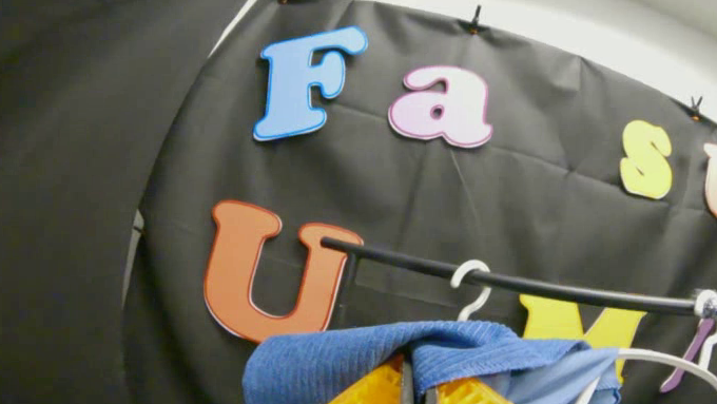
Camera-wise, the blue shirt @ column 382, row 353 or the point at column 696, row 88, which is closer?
blue shirt @ column 382, row 353

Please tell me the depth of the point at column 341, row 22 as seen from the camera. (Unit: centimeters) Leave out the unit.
72.9

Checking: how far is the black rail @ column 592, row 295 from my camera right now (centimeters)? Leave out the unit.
22.8

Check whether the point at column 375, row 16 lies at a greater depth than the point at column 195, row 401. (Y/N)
Y

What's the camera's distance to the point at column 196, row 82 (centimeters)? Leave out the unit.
66.0

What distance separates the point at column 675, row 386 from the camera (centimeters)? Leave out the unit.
42.3

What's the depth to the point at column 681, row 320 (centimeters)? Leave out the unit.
48.9

